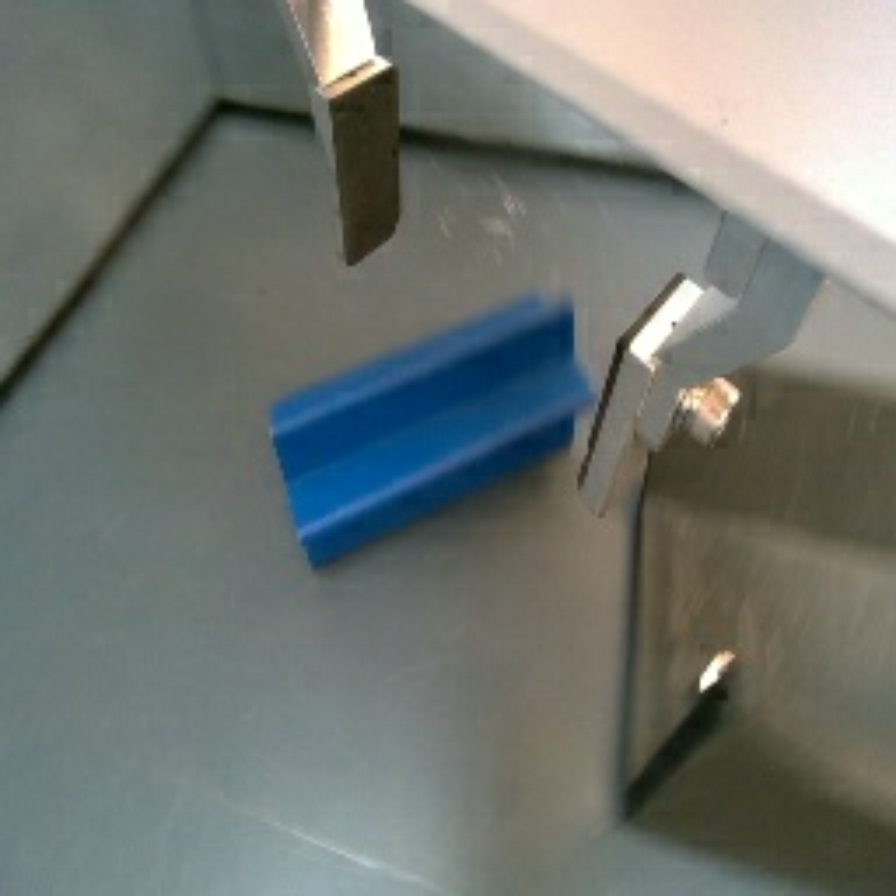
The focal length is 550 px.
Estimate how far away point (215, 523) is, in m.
0.193
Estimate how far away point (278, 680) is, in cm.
16.6
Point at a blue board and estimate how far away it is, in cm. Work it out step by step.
Location: (365, 453)
Edges: (287, 489), (571, 352)
Span in the image = √((571 - 287)² + (489 - 352)²) = 315 px
Actual span ≈ 9.8 cm
Distance = focal length · actual span / span in the image = 550 · 9.8 / 315 = 17.1 cm
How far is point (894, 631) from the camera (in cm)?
16.0
